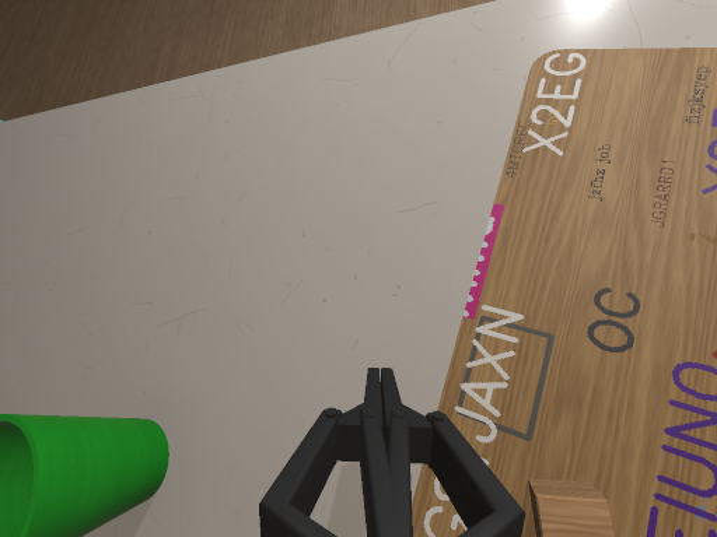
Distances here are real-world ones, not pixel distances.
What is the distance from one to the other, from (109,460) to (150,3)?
82.77 inches

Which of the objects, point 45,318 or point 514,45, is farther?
point 45,318

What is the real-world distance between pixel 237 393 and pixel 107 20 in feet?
7.407

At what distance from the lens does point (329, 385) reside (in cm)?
20.1

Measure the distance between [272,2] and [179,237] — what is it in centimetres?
144.0

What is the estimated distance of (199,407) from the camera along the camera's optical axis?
22.4 centimetres

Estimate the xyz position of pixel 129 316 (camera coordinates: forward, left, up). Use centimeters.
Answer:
(26.6, 17.5, -3.7)

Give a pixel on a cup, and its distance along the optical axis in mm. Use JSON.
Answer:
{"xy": [76, 471], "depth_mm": 165}

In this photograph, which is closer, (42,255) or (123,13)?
(42,255)

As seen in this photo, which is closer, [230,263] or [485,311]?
[485,311]

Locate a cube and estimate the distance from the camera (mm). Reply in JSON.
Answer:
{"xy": [569, 509], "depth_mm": 132}

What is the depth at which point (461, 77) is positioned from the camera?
0.230 meters

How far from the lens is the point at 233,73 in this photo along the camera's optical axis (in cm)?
30.7

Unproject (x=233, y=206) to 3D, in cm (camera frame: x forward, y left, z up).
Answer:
(26.3, 9.5, 4.7)

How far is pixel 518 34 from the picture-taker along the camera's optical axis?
0.225 meters

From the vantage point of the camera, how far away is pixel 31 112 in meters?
1.669

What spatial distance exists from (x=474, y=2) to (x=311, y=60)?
101.9 cm

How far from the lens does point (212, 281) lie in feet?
0.819

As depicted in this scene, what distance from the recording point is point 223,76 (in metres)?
0.310
